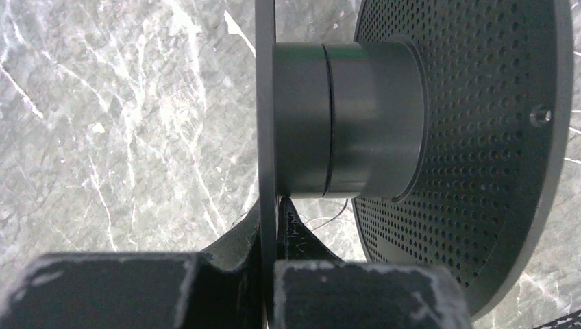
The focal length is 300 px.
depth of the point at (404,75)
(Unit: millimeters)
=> The camera is 123 millimeters from the point at (404,75).
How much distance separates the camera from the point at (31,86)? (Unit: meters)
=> Close to 0.307 meters.
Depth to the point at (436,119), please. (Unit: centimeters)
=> 11.4 centimeters.
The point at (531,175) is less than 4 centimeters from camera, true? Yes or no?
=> no
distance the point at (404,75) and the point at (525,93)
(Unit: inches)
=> Best guess: 2.0 inches.
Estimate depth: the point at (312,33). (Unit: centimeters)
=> The depth is 25.8 centimeters.
